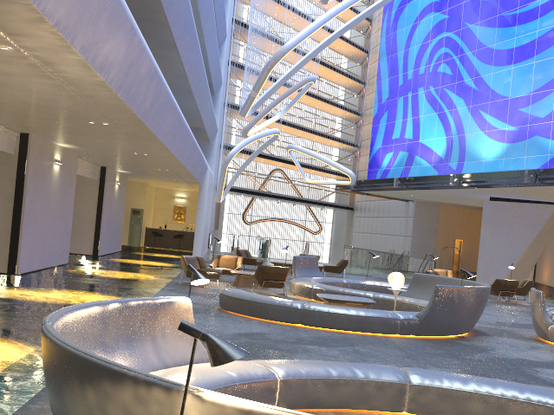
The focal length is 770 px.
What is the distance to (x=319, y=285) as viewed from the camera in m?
19.0

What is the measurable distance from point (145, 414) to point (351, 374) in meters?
4.24

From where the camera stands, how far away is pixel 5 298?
44.6ft

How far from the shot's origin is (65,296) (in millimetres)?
14779

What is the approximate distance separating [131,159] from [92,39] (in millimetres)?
15911

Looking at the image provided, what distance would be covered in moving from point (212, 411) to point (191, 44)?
18.4 metres

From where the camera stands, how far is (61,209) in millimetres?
22000

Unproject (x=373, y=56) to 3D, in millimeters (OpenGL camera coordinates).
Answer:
(7664, 12062, -62352)

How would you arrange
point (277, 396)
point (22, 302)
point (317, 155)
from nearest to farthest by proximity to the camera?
point (277, 396)
point (22, 302)
point (317, 155)

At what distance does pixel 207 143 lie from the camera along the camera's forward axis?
41.8m

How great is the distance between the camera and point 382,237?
5517cm

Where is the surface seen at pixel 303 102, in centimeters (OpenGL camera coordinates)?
(202, 800, -5908)

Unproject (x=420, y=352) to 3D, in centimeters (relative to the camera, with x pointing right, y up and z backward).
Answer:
(223, -226, -1210)

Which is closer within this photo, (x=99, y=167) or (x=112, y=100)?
(x=112, y=100)

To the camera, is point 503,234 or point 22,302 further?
point 503,234

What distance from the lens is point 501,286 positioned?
82.7 ft

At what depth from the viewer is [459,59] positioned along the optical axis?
3688cm

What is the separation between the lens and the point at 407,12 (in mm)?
42146

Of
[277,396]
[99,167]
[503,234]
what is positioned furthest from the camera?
[503,234]

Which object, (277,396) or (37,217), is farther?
(37,217)

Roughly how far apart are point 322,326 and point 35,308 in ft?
16.3

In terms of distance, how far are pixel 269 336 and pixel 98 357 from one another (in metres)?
8.44

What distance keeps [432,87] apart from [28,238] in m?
25.4
